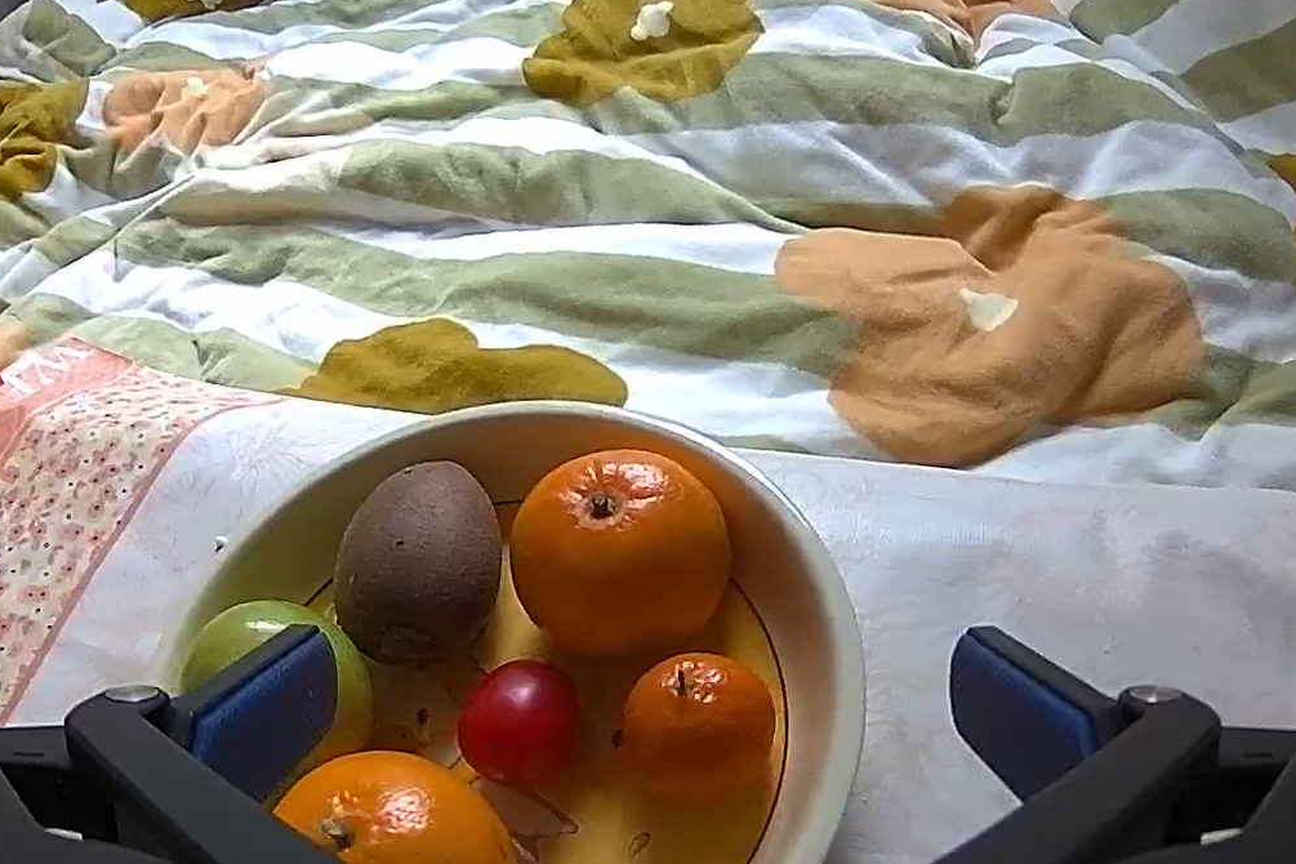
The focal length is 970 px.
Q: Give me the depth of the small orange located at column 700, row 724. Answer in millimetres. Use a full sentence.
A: Relative to the camera, the small orange located at column 700, row 724 sits at a depth of 216 mm.
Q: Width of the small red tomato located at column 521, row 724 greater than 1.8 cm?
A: Yes
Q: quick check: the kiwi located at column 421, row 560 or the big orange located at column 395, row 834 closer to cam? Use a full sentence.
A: In this photo, of the kiwi located at column 421, row 560 and the big orange located at column 395, row 834, the one closer to the camera is the big orange.
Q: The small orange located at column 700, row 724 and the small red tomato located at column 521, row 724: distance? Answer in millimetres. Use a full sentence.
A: The straight-line distance between the small orange located at column 700, row 724 and the small red tomato located at column 521, row 724 is 46 mm.
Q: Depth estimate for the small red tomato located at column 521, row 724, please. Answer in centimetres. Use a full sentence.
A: The small red tomato located at column 521, row 724 has a depth from the camera of 23 cm.
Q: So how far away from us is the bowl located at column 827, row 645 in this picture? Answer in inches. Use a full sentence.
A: Looking through the camera, the bowl located at column 827, row 645 is about 9 in away.
